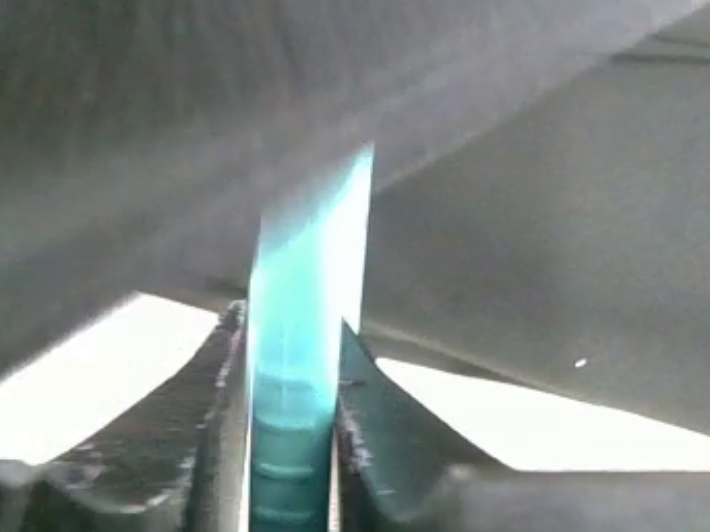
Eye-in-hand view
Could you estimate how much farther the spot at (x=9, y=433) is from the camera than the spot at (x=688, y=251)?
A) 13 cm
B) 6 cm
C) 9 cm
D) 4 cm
D

